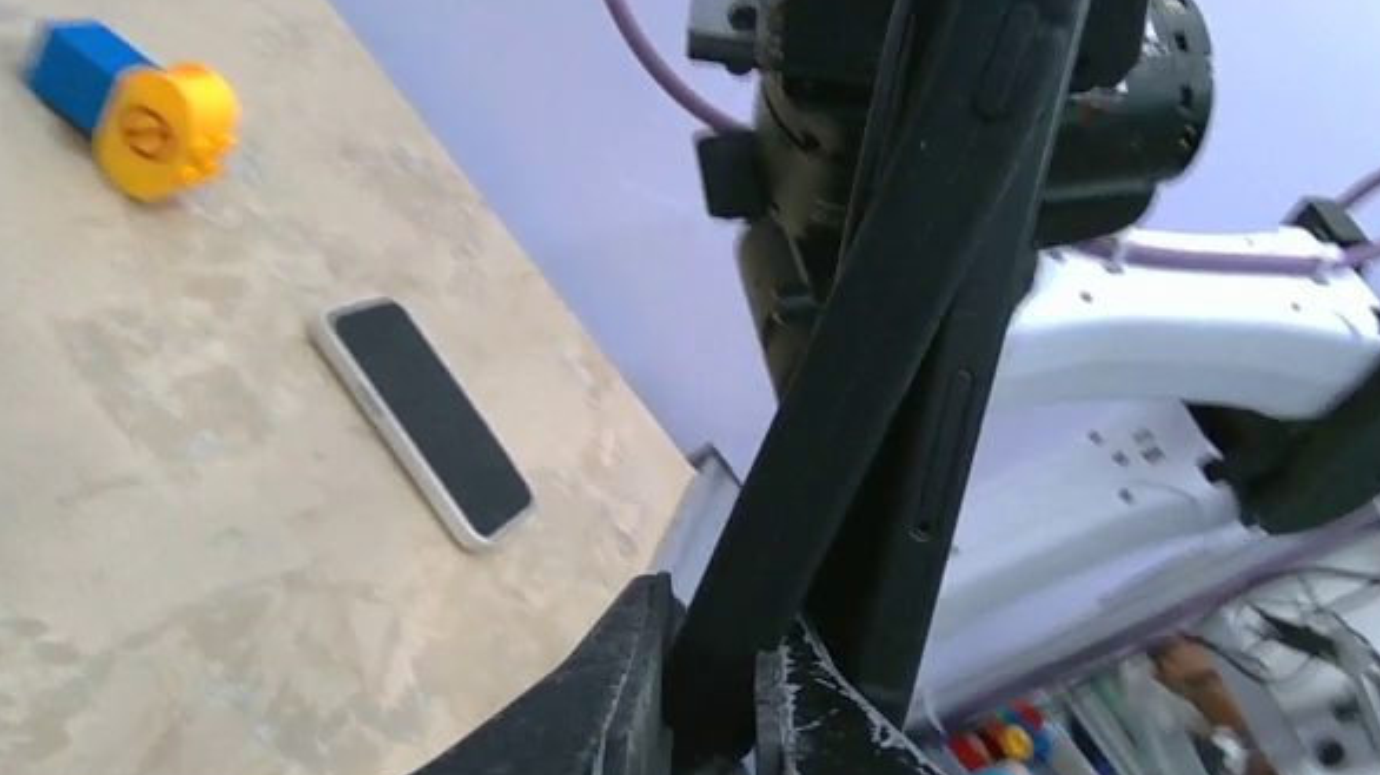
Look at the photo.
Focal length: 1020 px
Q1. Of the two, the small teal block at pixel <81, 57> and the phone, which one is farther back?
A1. phone

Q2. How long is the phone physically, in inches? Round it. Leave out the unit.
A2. 6

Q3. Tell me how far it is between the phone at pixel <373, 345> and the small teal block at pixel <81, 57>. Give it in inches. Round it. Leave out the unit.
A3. 7

